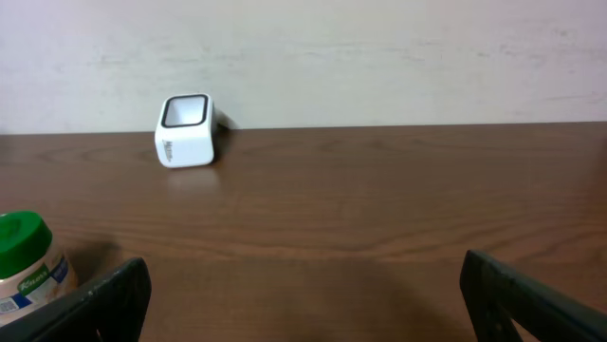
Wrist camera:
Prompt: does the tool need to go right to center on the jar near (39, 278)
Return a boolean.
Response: false

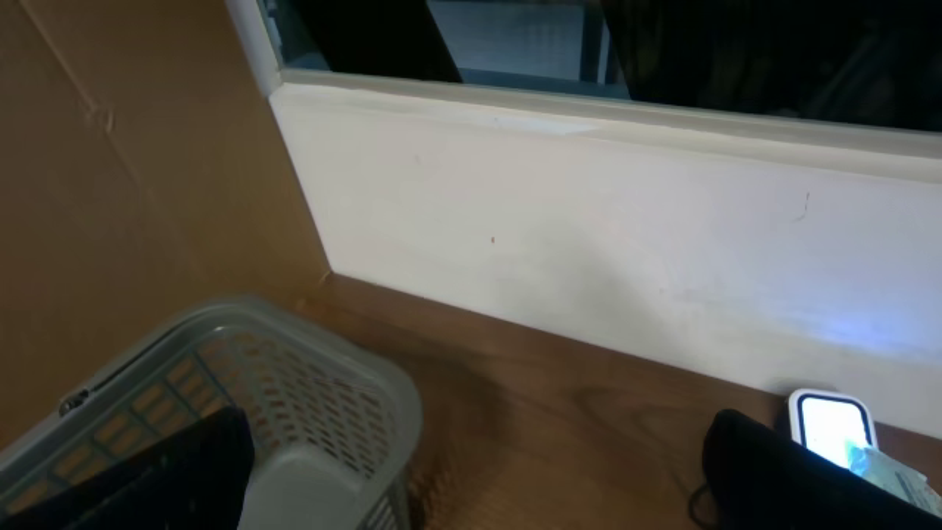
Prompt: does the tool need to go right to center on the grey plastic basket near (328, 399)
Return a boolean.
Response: false

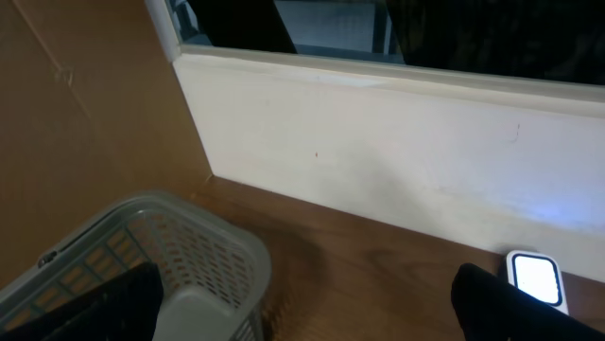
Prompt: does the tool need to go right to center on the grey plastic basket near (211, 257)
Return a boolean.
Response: false

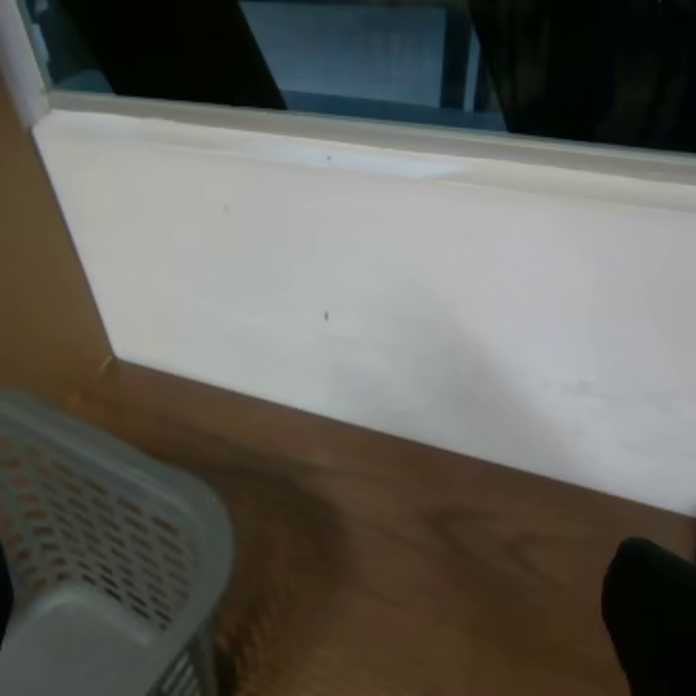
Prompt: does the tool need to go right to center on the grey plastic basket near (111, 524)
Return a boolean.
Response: false

